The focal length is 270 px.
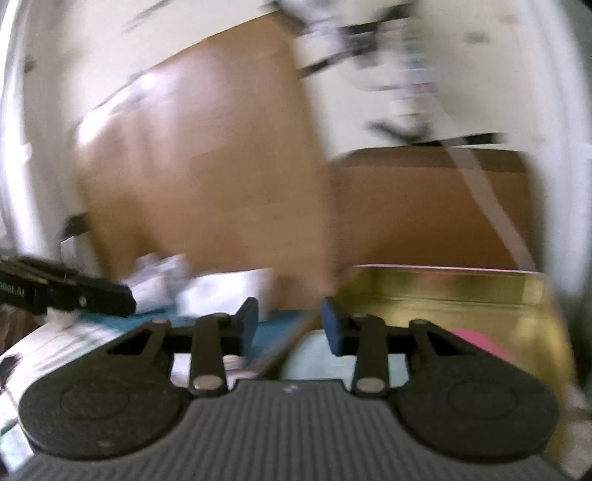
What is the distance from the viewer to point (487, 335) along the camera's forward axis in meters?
0.28

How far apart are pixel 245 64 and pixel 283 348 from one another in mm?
462

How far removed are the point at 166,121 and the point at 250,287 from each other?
39.1 cm

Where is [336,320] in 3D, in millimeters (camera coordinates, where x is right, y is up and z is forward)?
(18, -30, 97)

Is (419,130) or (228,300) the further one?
(228,300)

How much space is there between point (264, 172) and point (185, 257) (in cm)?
29.1

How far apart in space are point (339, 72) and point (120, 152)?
553 mm

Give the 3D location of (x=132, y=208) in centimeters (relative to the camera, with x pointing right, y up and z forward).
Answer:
(-40.5, 7.5, 63.5)

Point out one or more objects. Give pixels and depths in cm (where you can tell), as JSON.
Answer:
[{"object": "box", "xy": [444, 292], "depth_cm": 37.3}, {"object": "pink cloth", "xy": [481, 344]}]

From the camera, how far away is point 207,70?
44.8cm

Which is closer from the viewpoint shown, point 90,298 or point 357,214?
point 90,298

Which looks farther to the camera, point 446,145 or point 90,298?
point 446,145

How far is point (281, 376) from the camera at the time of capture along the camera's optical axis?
0.914 feet

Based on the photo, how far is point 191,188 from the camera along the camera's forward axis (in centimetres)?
55.0

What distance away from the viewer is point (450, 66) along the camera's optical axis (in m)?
0.33

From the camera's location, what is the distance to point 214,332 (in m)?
0.08

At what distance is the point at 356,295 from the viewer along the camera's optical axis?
45.6 cm

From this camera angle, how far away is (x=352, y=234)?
455 millimetres
